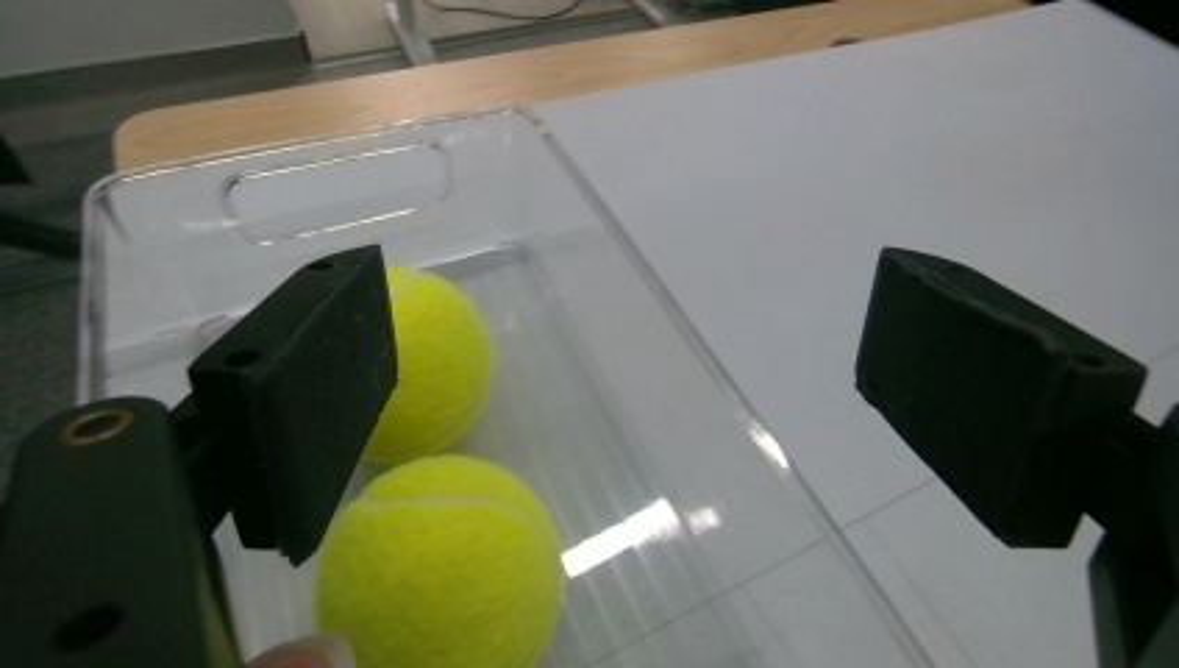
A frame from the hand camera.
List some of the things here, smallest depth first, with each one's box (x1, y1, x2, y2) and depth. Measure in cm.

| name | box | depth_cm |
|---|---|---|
| yellow tennis ball | [317, 454, 564, 668] | 14.5 |
| yellow tennis ball | [364, 267, 495, 465] | 19.7 |
| clear plastic bin | [81, 111, 926, 668] | 21.5 |

